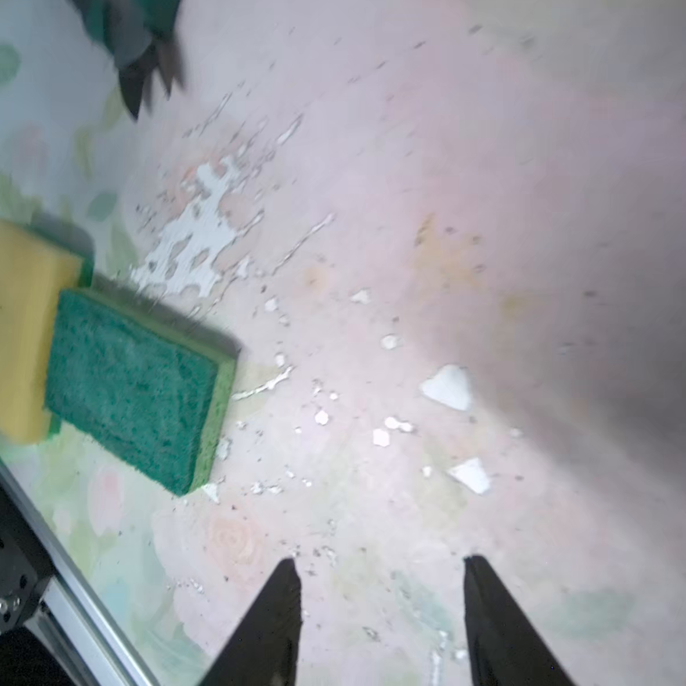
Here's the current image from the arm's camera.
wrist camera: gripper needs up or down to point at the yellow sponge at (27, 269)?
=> Up.
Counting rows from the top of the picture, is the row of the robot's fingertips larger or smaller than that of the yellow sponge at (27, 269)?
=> Larger.
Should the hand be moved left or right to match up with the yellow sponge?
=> Left.
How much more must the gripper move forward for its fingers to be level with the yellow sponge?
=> About 16.6 centimetres.
